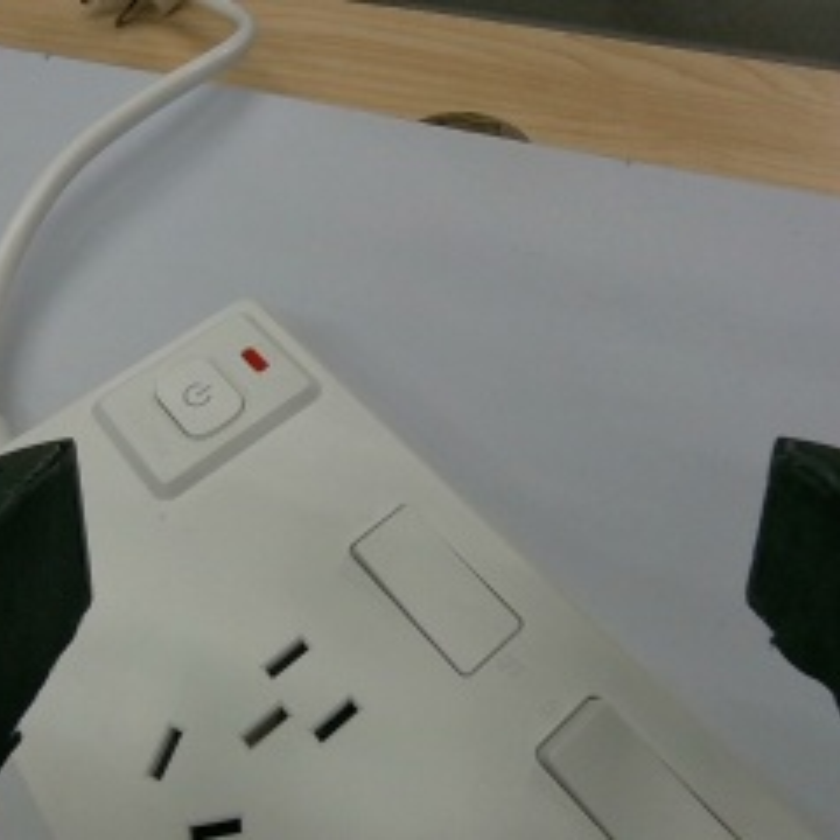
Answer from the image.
If this photo were rotated 180 degrees, which would then sit nearer the bottom edge, the power button at column 201, row 400 or the white power strip? The power button
If y grows downward from the top of the photo, does the power button at column 201, row 400 have a bigger y than the white power strip? No
If the picture were reflected across its vertical centre line, is the white power strip then to the left or right of the power button at column 201, row 400? Left
If the white power strip is nudged a bit to the left in the camera view, does the horizontal gap between it and the power button at column 201, row 400 shrink? Yes
